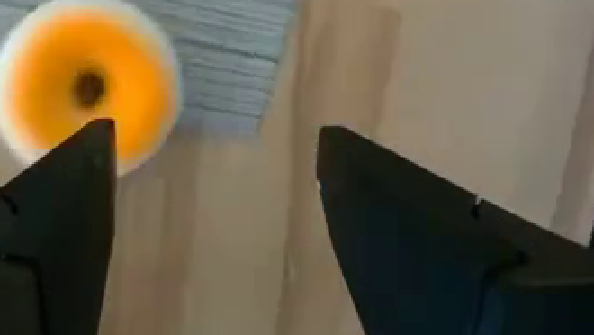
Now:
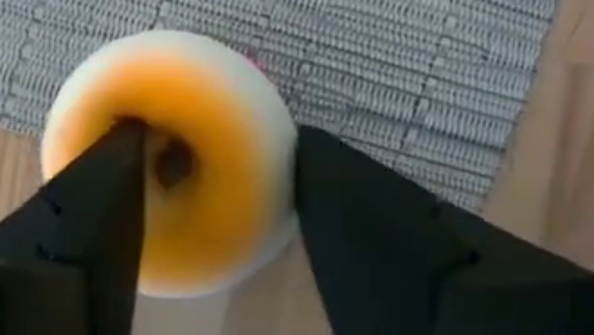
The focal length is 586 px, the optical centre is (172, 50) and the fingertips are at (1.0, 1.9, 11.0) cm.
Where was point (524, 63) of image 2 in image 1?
[285, 0]
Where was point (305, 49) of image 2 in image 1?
[145, 2]
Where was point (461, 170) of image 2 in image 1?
[252, 75]
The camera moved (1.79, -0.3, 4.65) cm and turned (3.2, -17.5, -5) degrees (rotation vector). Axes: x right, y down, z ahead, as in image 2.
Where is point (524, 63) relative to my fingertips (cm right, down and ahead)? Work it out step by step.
In image 1: (285, 0)
Lens distortion: small, but there's too little parallax to triangulate reliably
Depth by eye ≈ 12.5 cm
Right of the camera = (x - centre x) × depth / focal length = (524 - 172) × 12.5 / 586 = 7.5 cm
Down from the camera = (y - centre y) × depth / focal length = (63 - 50) × 12.5 / 586 = 0.3 cm
From the fingertips = (right, down, depth) - fingertips = (7.5, 0.3, 12.5) - (1.0, 1.9, 11.0) = (6.5, -1.6, 1.5) cm
Between the fingers? no
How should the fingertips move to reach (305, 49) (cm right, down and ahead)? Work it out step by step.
In image 1: (145, 2)
Lens distortion: small
Without the rotation = (145, 2) rotated by (-3.2, 17.5, 5) degrees = (330, 40)
Parallax in x = 330 - 305 = 25 px
Pixels from centre = 330 - 172 = 158 px
Depth = (focal length × move right - pixels from centre × move ahead) / parallax = (586 × 1.79 - 158 × 4.65) / 25 = (1048.94 - 734.7) / 25 = 314.24 / 25 = 12.6 cm
Right of the camera = (x - centre x) × depth / focal length = (305 - 172) × 12.6 / 586 = 2.9 cm
Down from the camera = (y - centre y) × depth / focal length = (49 - 50) × 12.6 / 586 = 0.0 cm
From the fingertips = (right, down, depth) - fingertips = (2.9, 0.0, 12.6) - (1.0, 1.9, 11.0) = (1.9, -1.9, 1.6) cm
Between the fingers? no
